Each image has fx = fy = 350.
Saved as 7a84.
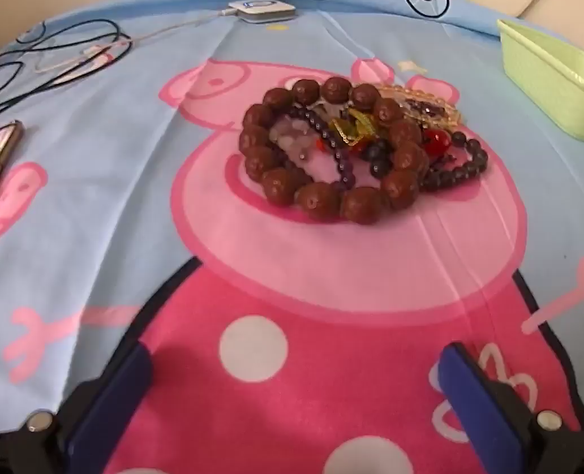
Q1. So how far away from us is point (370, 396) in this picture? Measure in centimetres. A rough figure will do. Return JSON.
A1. {"result_cm": 10}

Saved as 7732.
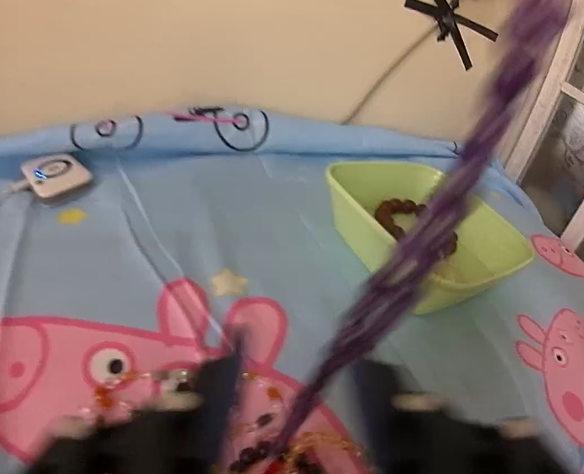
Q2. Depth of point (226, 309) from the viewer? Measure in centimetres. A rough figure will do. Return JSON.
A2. {"result_cm": 23}

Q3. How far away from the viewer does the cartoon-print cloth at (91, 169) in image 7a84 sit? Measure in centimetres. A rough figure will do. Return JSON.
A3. {"result_cm": 17}

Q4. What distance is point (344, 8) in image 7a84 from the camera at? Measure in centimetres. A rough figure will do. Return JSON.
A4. {"result_cm": 38}

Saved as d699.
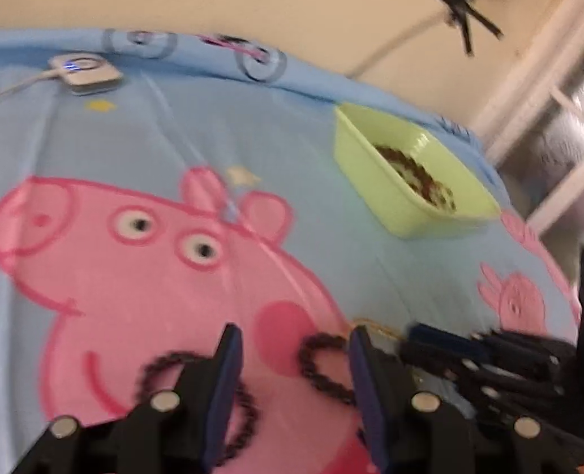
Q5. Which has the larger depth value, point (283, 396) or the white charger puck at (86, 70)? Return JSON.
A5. {"result": "white charger puck at (86, 70)"}

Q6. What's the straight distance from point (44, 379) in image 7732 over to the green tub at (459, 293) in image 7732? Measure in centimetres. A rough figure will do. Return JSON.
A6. {"result_cm": 28}

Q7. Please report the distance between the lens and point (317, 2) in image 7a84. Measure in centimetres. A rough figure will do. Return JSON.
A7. {"result_cm": 38}

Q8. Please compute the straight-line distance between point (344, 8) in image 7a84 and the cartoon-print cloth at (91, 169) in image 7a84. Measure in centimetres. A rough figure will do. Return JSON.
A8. {"result_cm": 37}

